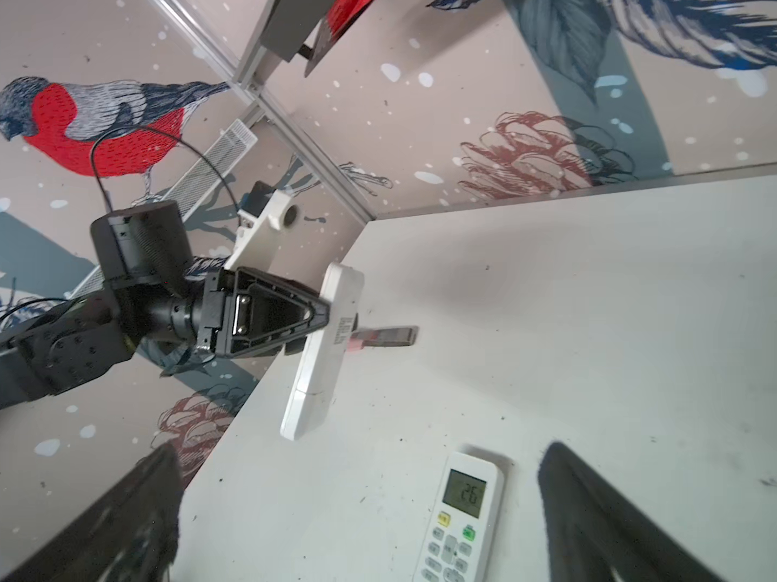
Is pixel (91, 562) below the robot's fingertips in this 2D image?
Yes.
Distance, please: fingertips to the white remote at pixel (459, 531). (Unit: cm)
About 27.0 cm.
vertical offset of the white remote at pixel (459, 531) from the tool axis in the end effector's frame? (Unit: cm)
23.5 cm down.
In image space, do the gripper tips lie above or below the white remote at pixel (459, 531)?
Above.
